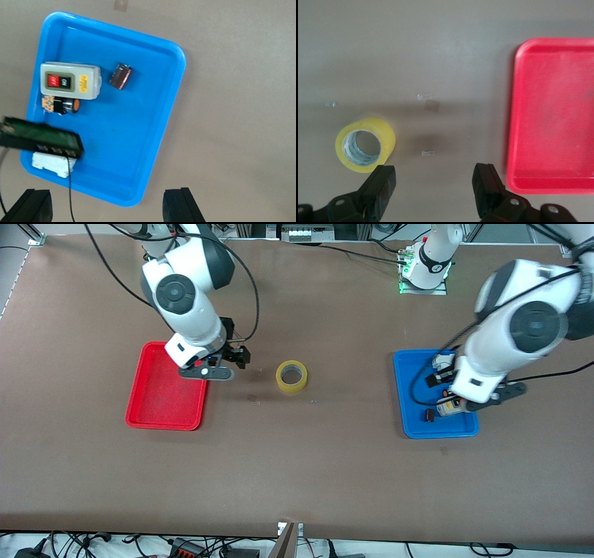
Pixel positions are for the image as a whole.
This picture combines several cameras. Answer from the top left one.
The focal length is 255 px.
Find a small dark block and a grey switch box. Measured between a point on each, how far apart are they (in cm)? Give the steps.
Small dark block: at (121, 76), depth ≈ 45.0 cm
Grey switch box: at (69, 81), depth ≈ 43.9 cm
Offset in the image plane ≈ 9.1 cm
Depth offset = 45.0 - 43.9 = 1.1 cm
Straight-line distance = √(offset in the image plane² + depth offset²) = √(9.1² + 1.1²) = 9.2 cm
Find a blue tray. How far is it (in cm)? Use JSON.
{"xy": [161, 111], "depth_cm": 45.5}
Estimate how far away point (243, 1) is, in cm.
41.2
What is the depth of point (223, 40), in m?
0.431
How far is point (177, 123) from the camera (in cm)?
47.8
